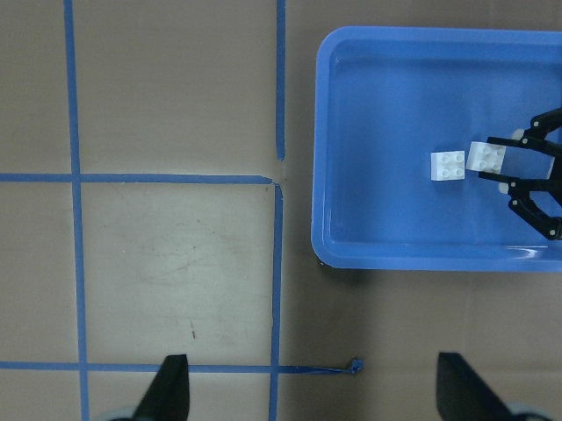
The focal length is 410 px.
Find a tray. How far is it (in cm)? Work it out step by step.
Location: (405, 94)
Edges: (436, 29), (436, 269)
Apparent size = 269 - 29 = 240 px
Physical size: about 26.6 cm
Distance from the camera = focal length * physical size / apparent size = 410 * 26.6 / 240 = 45.4 cm
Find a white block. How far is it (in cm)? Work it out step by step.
Location: (448, 164)
Edges: (431, 165), (464, 165)
Apparent size = 464 - 431 = 33 px
Physical size: about 3.6 cm
Distance from the camera = focal length * physical size / apparent size = 410 * 3.6 / 33 = 44.7 cm
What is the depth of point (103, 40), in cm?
46.4
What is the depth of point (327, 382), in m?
0.521
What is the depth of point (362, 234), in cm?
49.6
